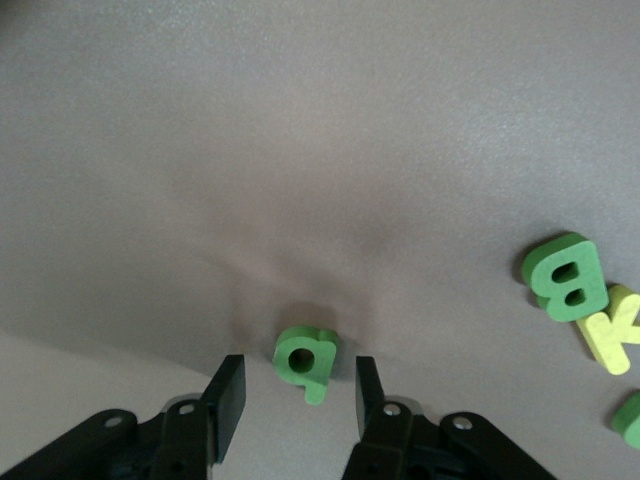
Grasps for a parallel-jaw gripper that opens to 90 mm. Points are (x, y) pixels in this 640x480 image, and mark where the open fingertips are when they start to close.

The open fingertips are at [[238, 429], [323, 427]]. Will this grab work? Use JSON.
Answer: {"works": false, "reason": "misses"}

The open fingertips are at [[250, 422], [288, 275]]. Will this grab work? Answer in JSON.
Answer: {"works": false, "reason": "slips"}

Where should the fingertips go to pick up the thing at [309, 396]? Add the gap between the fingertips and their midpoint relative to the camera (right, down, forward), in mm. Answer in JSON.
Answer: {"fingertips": [[234, 348], [368, 375]], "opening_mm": 57, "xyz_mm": [-9, 49, 160]}

